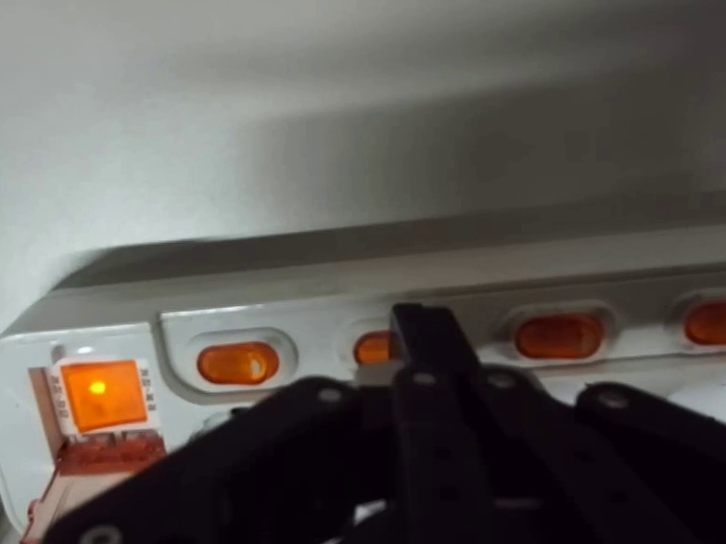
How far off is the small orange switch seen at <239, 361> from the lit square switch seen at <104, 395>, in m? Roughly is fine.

roughly 0.04 meters

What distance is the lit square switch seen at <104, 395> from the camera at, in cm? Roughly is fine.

roughly 18 centimeters

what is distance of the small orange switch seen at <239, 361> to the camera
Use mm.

roughly 179 millimeters

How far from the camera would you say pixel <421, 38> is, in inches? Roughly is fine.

roughly 7 inches

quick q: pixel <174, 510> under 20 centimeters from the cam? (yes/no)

yes

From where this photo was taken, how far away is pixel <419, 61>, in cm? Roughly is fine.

roughly 19 centimeters

